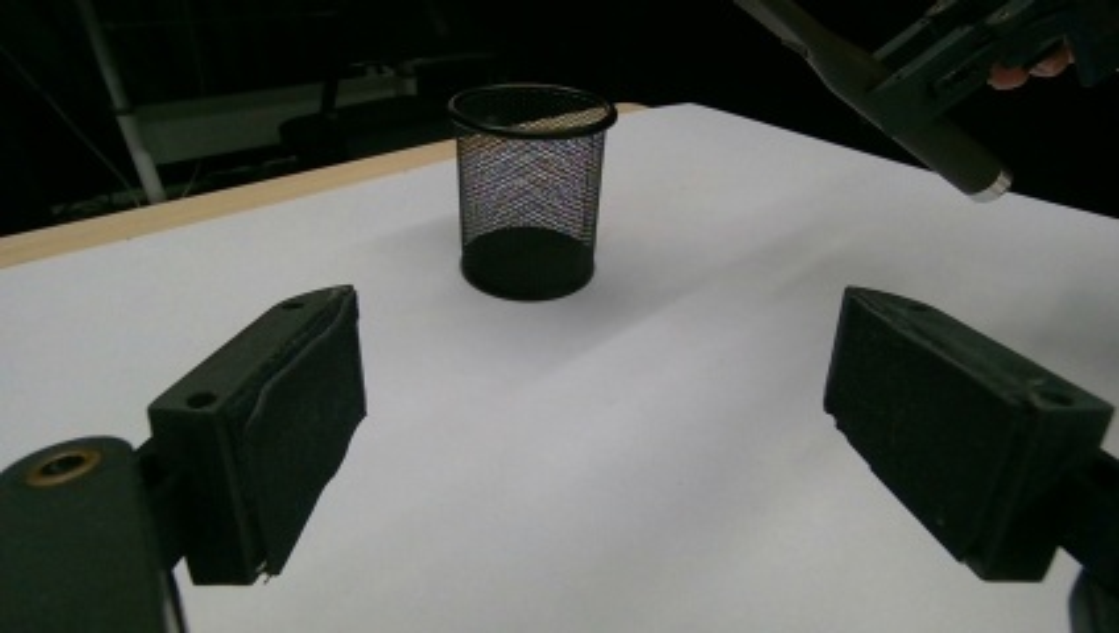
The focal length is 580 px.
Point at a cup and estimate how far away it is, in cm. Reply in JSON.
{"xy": [529, 199], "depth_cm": 29.4}
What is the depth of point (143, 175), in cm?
140.6
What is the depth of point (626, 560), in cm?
20.1
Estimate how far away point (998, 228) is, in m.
0.445
